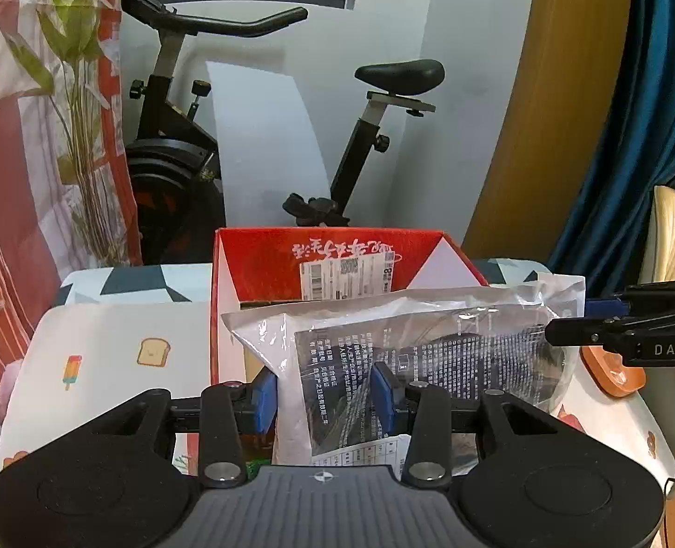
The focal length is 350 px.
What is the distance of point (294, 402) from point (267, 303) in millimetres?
327

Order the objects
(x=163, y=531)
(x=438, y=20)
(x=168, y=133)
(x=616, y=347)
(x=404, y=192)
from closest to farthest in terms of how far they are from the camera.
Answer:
(x=163, y=531), (x=616, y=347), (x=168, y=133), (x=438, y=20), (x=404, y=192)

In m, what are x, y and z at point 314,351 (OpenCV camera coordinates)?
(-0.010, 0.035, 0.153)

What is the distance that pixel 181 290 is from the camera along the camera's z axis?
0.48 metres

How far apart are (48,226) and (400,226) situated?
1.15m

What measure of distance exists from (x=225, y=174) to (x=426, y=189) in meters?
0.65

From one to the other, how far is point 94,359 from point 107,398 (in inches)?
2.60

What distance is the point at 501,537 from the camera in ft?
0.13

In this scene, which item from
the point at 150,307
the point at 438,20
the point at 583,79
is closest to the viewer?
the point at 150,307

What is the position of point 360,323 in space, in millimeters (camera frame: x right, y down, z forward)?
(11, 24, 163)

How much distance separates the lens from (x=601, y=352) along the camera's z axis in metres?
0.46

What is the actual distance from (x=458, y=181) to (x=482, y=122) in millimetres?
192

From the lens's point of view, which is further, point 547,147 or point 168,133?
point 168,133

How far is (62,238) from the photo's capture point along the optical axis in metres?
0.43

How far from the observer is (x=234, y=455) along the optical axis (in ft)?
0.21

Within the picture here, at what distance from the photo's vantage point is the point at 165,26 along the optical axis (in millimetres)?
481

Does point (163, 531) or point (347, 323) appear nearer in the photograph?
point (163, 531)

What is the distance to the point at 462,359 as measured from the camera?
179 millimetres

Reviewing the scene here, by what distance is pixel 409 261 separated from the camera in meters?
0.48

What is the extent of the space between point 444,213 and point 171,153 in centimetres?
79.7

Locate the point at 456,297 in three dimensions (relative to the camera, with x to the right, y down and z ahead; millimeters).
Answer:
(65, 12, 182)

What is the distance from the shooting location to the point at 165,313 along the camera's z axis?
16.94 inches

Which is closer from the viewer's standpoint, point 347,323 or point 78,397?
point 347,323
